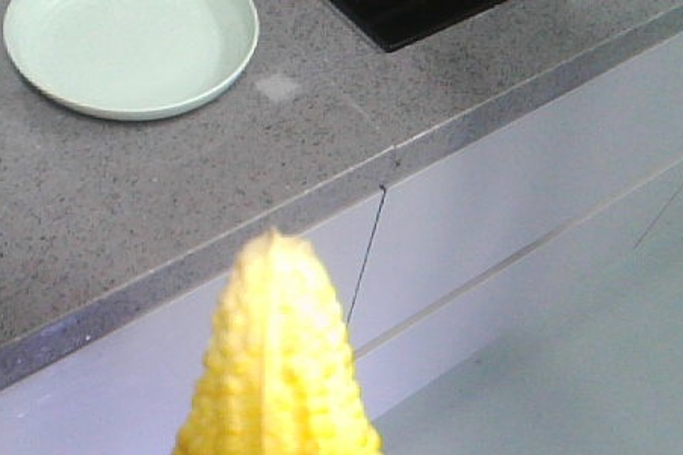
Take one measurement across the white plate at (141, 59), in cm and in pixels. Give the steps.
True size: about 17.7 cm
Opposite edges: (12, 59), (248, 59)
Size in pixels = 248 - 12 = 236 px
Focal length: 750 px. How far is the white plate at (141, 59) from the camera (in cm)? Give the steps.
Distance from the camera = focal length * true size / size in pixels = 750 * 17.7 / 236 = 56.2 cm
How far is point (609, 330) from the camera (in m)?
1.545
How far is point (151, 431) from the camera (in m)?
0.709
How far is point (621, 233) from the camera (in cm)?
130.0
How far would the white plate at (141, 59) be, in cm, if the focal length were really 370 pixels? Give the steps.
Distance from the camera = focal length * true size / size in pixels = 370 * 17.7 / 236 = 27.8 cm
